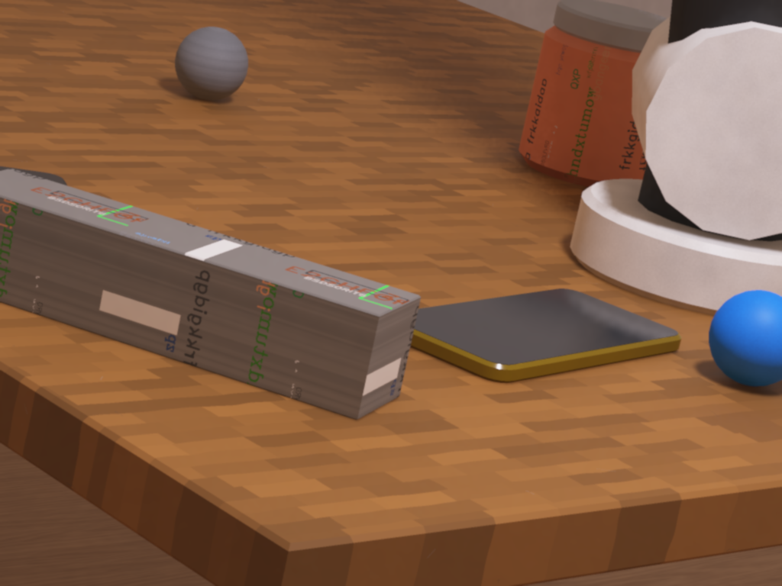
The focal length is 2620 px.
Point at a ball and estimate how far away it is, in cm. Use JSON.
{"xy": [211, 63], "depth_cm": 151.1}
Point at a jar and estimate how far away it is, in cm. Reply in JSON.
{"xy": [587, 94], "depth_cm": 150.3}
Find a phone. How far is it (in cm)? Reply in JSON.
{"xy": [537, 335], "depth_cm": 116.0}
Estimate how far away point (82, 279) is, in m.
1.054
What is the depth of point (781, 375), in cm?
116.9
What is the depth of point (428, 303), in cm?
120.6
